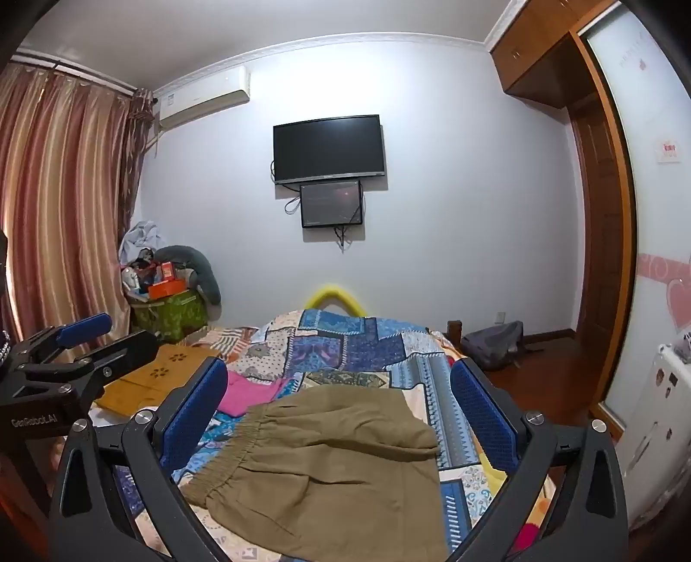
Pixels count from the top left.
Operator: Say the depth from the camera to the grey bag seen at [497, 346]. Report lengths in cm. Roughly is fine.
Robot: 148 cm
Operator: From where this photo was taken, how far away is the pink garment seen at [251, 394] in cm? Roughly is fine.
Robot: 69 cm
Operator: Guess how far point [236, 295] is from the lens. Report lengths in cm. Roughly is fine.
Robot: 190 cm
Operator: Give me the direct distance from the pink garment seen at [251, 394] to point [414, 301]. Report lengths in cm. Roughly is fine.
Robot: 137 cm
